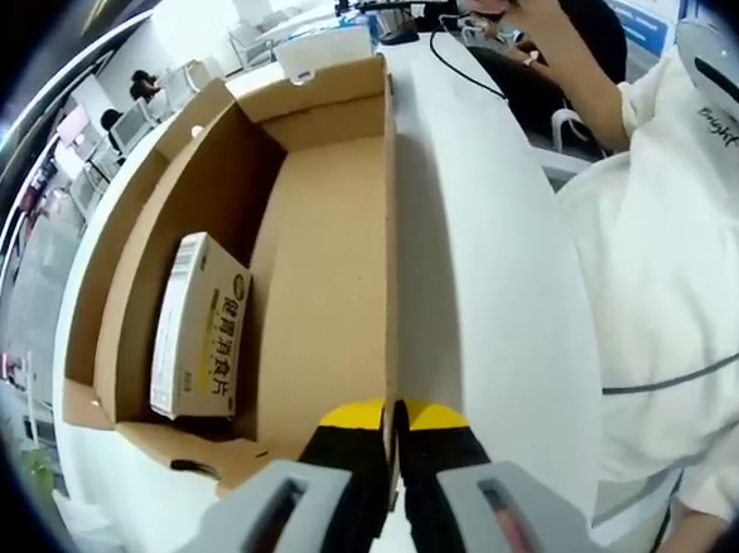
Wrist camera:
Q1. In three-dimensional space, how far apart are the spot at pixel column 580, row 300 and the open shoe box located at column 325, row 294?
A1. about 18.9cm

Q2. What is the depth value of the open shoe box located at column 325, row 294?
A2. about 18.7cm

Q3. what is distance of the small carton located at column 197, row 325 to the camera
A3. about 13.9cm

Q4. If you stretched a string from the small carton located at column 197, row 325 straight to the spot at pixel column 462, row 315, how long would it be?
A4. about 17.1cm

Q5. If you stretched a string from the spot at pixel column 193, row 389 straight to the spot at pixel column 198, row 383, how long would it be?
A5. about 0.6cm

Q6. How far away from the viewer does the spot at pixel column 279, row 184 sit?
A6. about 25.2cm

